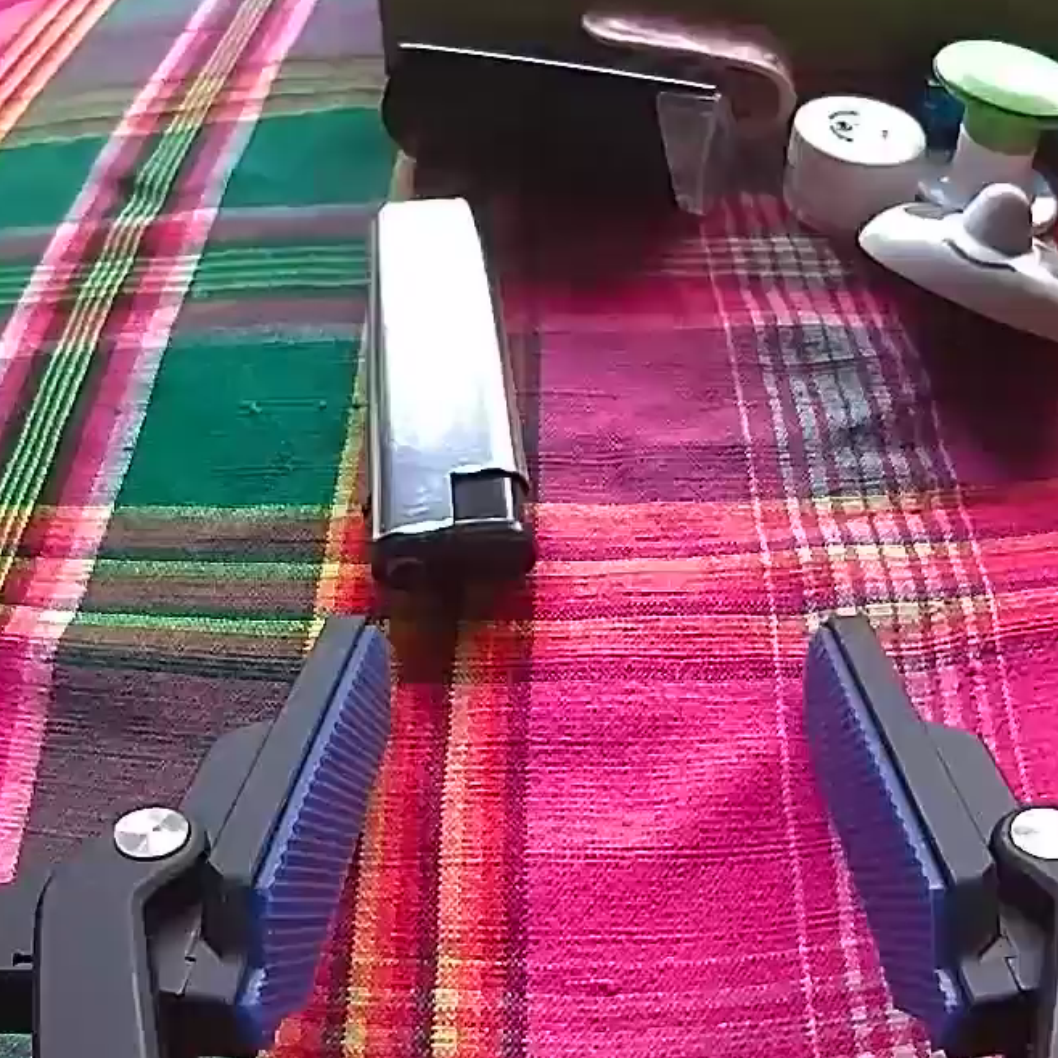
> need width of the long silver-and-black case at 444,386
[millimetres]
About 22 millimetres
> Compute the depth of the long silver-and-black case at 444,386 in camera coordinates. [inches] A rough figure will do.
About 6 inches
